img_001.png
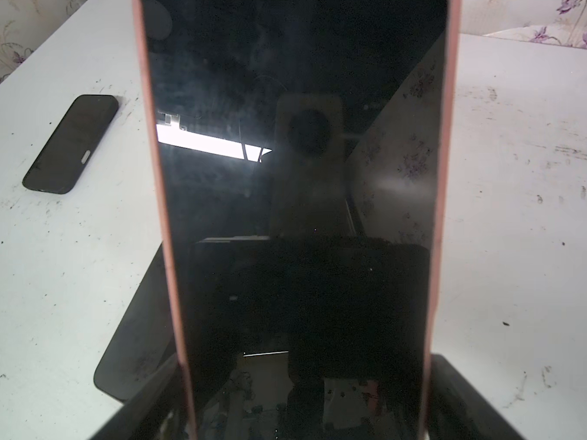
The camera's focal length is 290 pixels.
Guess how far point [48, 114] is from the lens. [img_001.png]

45.5 cm

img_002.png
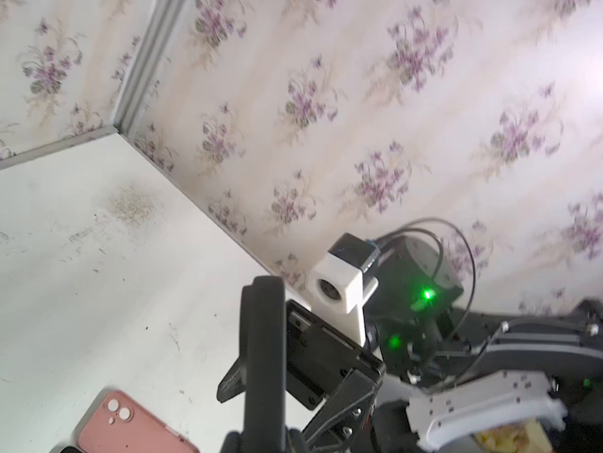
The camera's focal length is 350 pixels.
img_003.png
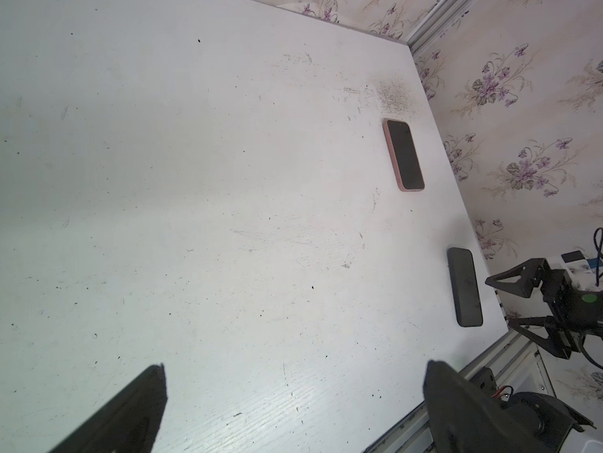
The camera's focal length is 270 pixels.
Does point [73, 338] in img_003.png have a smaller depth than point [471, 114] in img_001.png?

Yes

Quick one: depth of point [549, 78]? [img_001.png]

32.1 cm

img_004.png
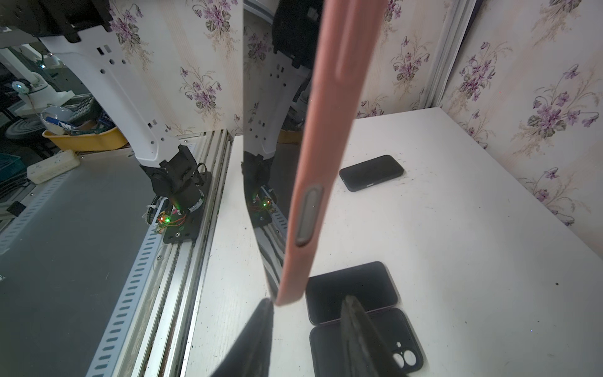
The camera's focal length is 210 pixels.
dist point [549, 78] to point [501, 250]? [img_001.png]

22.1 cm

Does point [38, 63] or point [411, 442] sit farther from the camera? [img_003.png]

Point [411, 442]

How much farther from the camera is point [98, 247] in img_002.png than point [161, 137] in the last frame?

15.7 cm

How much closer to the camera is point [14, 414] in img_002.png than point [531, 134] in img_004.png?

13.9 cm

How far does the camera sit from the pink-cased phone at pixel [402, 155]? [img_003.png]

56.4 cm

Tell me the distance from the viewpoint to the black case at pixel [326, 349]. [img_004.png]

31.0 cm

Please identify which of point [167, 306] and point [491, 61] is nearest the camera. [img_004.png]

Point [167, 306]

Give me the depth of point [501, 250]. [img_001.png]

25.9 cm

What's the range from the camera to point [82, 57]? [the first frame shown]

50.2 cm

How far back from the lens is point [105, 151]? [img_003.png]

30.6 cm

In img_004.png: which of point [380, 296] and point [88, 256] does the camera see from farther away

Point [88, 256]

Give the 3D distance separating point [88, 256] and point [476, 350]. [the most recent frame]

72.2 cm

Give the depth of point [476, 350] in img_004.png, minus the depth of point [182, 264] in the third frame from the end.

-34.2 cm

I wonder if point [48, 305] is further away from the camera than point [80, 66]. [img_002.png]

No

